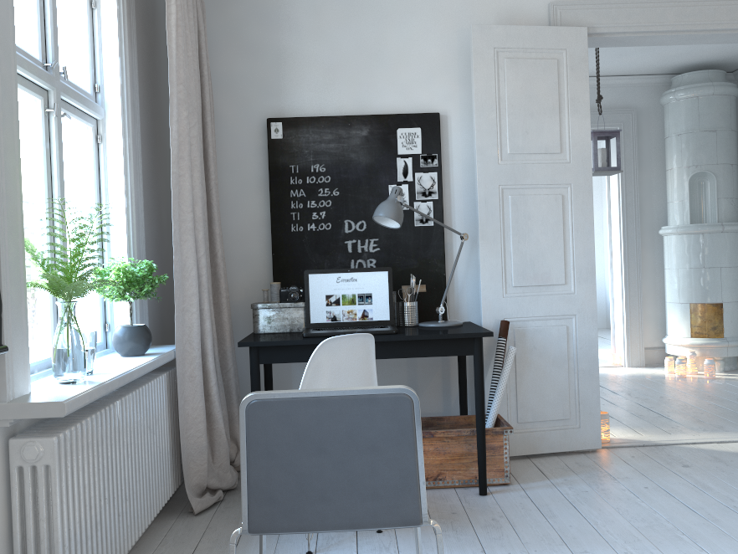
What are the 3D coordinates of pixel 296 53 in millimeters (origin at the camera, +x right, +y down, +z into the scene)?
(-401, -1235, 4109)

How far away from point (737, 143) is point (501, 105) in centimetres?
390

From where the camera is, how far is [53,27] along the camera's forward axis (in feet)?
8.75

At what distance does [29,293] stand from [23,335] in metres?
0.43

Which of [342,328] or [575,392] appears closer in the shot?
[342,328]

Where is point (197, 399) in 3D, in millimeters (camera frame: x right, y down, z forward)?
(-772, 550, 3333)

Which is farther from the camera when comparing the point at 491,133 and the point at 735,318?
the point at 735,318

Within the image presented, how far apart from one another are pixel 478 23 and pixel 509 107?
0.54 meters

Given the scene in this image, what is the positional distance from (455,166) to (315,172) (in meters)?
0.78

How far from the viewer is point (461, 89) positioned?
413cm

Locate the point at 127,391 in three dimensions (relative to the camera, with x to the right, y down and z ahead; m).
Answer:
(-0.89, 0.42, 2.75)

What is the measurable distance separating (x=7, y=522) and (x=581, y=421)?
2982 mm

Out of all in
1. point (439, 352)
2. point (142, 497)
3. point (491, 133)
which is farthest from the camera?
point (491, 133)

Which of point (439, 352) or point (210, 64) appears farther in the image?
point (210, 64)

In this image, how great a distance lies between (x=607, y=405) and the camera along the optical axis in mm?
5404

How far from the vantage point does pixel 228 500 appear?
351 cm

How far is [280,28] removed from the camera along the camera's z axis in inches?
162

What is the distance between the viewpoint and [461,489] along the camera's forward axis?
3528 millimetres

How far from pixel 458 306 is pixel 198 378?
5.04 ft

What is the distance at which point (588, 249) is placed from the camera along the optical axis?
4.08 m

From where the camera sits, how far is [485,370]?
13.1 ft

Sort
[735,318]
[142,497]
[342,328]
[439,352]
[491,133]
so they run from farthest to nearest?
[735,318], [491,133], [342,328], [439,352], [142,497]

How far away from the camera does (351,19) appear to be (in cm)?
411
